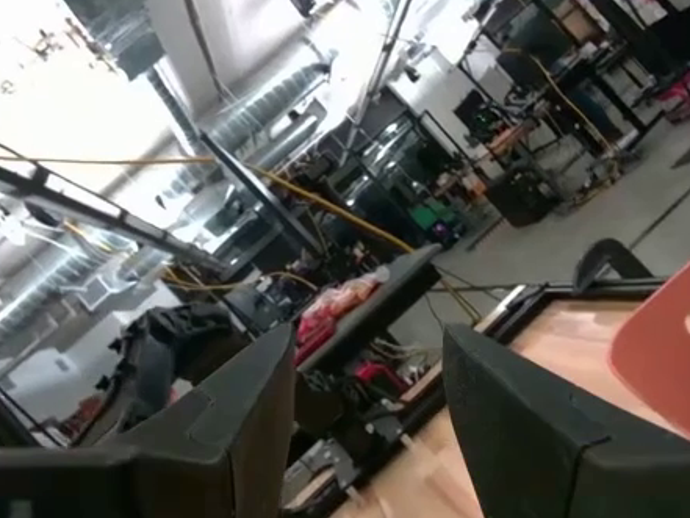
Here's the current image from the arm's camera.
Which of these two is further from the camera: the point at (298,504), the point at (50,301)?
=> point at (50,301)
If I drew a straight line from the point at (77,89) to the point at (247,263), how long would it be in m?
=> 2.05
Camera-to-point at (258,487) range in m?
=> 0.08
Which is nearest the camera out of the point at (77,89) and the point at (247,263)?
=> point at (77,89)
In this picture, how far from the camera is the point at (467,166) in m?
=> 4.97
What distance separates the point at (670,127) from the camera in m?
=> 4.13
